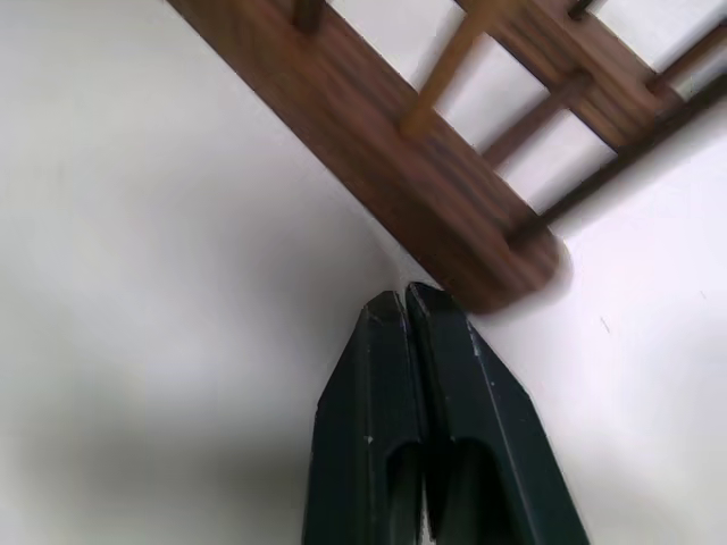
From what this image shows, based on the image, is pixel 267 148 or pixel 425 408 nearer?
pixel 425 408

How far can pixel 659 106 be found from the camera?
14.5 centimetres

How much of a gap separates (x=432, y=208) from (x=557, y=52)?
95 millimetres

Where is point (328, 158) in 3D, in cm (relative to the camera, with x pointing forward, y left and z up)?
(11.4, 0.7, 2.9)

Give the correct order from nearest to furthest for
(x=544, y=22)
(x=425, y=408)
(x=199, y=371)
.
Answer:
(x=425, y=408) < (x=199, y=371) < (x=544, y=22)

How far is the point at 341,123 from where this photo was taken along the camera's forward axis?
103 millimetres

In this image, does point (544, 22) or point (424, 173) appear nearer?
point (424, 173)

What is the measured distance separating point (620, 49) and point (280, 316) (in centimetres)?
14.3

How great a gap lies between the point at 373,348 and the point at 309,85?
0.067m

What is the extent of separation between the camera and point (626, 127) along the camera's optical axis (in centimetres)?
14.8

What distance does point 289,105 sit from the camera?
0.113 meters

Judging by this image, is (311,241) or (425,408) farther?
(311,241)

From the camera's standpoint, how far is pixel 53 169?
10.2 centimetres

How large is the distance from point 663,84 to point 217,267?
15.2 cm

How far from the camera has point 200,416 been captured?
0.292 ft

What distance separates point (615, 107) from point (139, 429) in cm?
16.6

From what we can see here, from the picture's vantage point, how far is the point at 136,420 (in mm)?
87

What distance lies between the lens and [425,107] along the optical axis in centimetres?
9.4

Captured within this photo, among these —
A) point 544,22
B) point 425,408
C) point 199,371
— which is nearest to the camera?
point 425,408

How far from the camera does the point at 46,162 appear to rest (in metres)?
0.102

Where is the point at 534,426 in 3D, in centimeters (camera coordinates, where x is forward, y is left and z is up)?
(6.0, -2.4, -2.1)

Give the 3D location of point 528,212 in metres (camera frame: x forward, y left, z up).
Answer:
(0.097, -0.037, 0.013)
